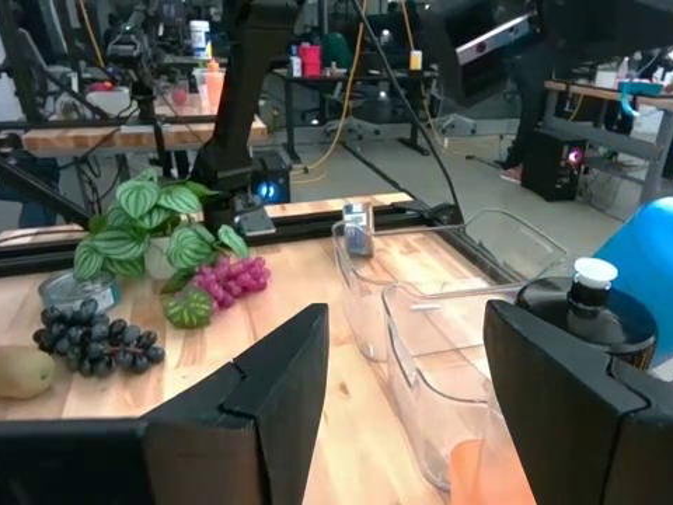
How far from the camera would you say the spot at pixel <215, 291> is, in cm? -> roughly 57.2 cm
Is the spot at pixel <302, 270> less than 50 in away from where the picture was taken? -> yep
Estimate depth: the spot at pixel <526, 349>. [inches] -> roughly 3.2 in
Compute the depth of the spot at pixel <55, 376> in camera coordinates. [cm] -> roughly 48.6 cm
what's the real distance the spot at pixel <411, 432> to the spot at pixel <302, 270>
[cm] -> roughly 34.0 cm
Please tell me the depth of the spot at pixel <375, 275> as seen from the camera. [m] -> roughly 0.677 m
